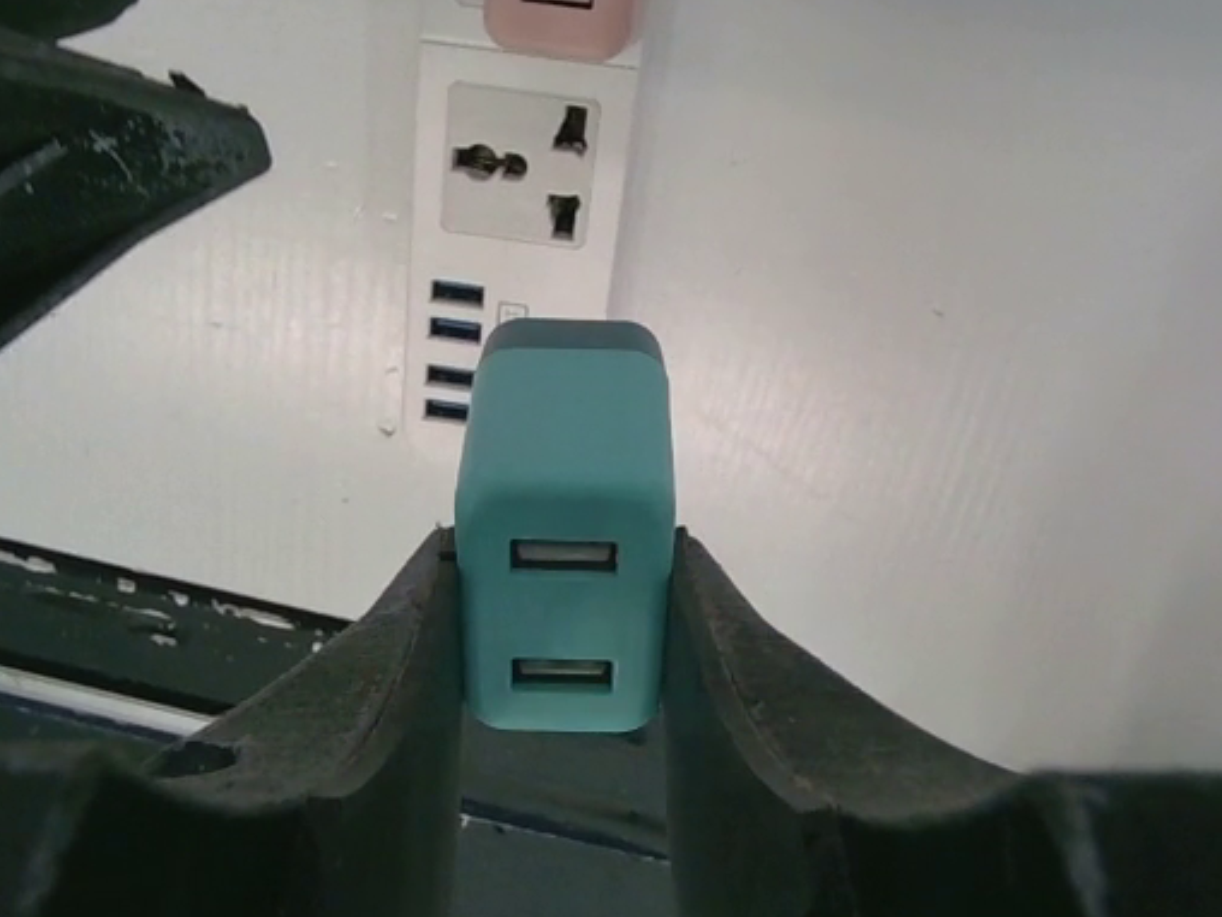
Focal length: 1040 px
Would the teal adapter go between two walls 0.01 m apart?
no
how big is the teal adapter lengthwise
0.053 m
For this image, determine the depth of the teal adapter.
0.117 m
